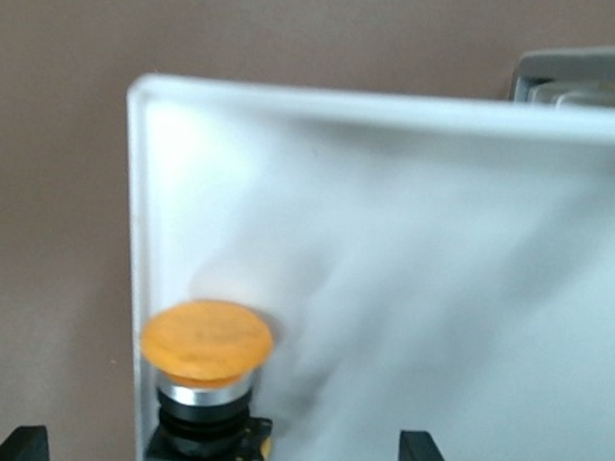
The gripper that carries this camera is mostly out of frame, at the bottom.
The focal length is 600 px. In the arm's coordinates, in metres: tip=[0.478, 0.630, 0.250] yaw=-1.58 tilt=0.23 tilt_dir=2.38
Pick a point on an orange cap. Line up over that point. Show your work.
Orange cap: at (205, 342)
Where the gripper would land: (242, 406)
Error right in the picture ≈ -0.009 m
Error up in the picture ≈ 0.023 m
Picture right, in the arm's axes = (cos(yaw), sin(yaw)) = (cos(-1.58), sin(-1.58)) = (-0.009, -1.000)
Picture up, in the arm's axes = (-sin(yaw), cos(yaw)) = (1.000, -0.009)
Move = error right × picture right + error up × picture up = -0.009 × (-0.009, -1.000) + 0.023 × (1.000, -0.009) = (0.023, 0.009) m
New position = tip + move = (0.478, 0.630) + (0.023, 0.009) = (0.501, 0.639) m
Length of the move = √(0.023² + 0.009²) = 0.025 m
Lined up before moving (within 0.02 m)? 0.025 ≥ 0.02, so no
